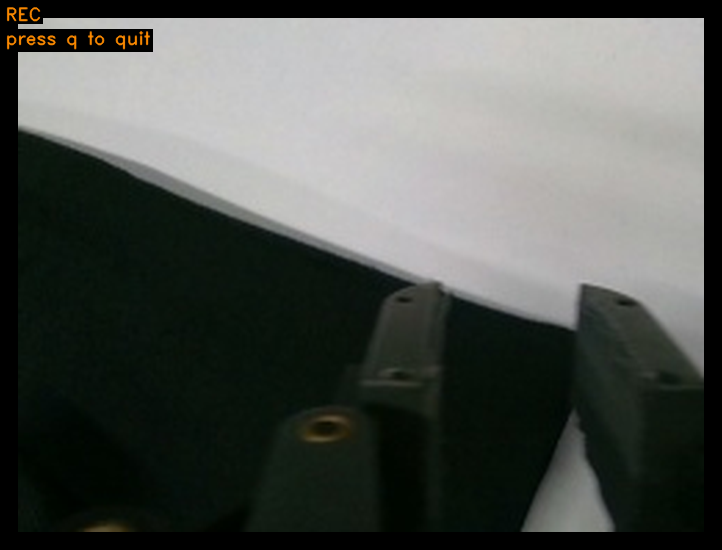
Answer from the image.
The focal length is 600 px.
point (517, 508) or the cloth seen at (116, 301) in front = point (517, 508)
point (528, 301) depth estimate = 14.9 cm
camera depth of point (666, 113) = 15.5 cm
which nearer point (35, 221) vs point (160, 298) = point (160, 298)
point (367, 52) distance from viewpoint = 21.0 cm
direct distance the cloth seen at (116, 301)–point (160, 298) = 1.7 cm
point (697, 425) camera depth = 6.9 cm
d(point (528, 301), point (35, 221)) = 17.9 cm
